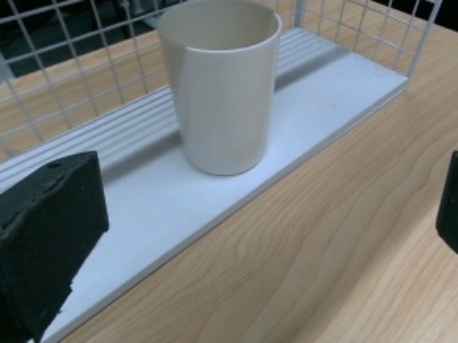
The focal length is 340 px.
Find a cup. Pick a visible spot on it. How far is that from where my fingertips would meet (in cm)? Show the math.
Where the fingertips would meet: at (277, 177), depth ~ 11.2 cm
Cup: at (217, 32), depth ~ 23.4 cm
Ahead = object depth - fingertip depth = 23.4 - 11.2 = 12.2 cm
Right of the fingertips ~ -3.0 cm
Down from the fingertips ~ -9.8 cm
Straight-line distance = sqrt(ahead**2 + right**2 + down**2) = sqrt(12.2**2 + (-3.0)**2 + (-9.8)**2) = 15.9 cm
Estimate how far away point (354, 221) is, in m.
0.250
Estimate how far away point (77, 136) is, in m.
0.281
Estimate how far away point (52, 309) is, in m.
0.066
